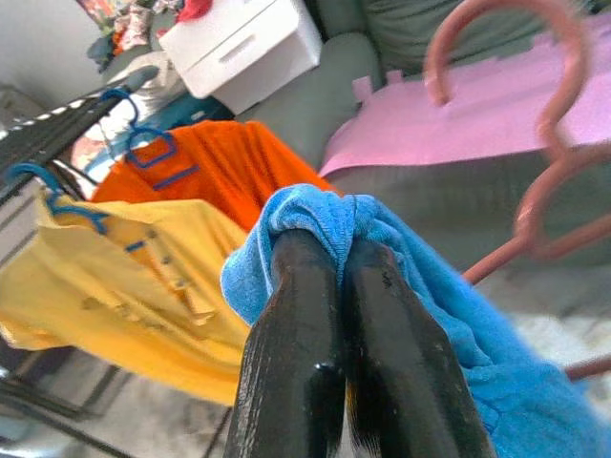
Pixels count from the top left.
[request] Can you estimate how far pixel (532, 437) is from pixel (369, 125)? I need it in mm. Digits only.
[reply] 836
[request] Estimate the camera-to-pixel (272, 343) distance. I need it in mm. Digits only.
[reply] 61
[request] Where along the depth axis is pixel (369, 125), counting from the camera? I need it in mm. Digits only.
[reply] 883
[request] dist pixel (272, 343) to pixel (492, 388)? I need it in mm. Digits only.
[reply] 81
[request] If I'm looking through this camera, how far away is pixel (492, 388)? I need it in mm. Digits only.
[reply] 110
